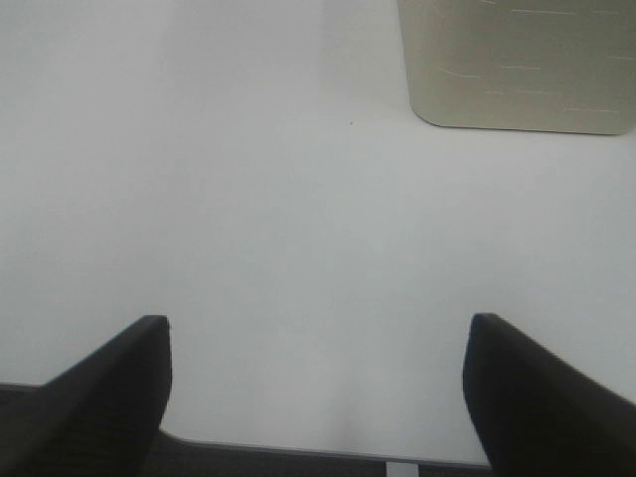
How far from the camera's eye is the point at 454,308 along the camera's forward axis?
36.3 centimetres

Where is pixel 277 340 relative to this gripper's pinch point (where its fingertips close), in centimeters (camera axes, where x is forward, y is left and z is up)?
(22.5, 2.8, -5.1)

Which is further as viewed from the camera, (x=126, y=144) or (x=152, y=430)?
(x=126, y=144)

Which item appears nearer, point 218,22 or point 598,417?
point 598,417

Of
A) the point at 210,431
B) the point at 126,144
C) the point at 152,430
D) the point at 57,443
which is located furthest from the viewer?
the point at 126,144

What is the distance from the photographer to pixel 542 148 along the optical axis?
1.499 ft

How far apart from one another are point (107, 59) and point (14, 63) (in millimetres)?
87

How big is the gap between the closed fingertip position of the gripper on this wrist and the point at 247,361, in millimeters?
230

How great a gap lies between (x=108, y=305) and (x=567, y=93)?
0.40 meters

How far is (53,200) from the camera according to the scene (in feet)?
1.31

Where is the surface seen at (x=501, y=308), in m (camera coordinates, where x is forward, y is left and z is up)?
(0.365, -0.134, -0.064)

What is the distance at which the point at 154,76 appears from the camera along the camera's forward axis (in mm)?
486

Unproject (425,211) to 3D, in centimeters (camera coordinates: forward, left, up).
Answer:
(41.2, -8.9, 0.9)

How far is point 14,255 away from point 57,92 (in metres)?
0.18

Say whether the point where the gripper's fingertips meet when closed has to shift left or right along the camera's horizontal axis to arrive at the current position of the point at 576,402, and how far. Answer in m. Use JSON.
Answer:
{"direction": "right", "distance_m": 0.041}

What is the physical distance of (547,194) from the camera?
42.8cm

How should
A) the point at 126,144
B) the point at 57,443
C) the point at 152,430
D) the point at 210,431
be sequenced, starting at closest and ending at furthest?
the point at 57,443 < the point at 152,430 < the point at 210,431 < the point at 126,144

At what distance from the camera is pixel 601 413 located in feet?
0.25

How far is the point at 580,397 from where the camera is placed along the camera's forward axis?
82 millimetres

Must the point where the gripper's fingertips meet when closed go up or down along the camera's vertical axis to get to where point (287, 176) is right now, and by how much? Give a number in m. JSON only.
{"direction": "up", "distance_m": 0.070}

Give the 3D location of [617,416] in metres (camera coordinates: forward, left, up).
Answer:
(0.076, -0.045, -0.030)

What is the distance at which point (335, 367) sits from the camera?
33.6 cm

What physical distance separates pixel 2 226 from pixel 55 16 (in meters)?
0.27

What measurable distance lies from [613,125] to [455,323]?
0.26m

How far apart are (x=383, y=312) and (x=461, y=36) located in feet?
0.70

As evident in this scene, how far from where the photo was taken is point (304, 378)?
33.2 cm
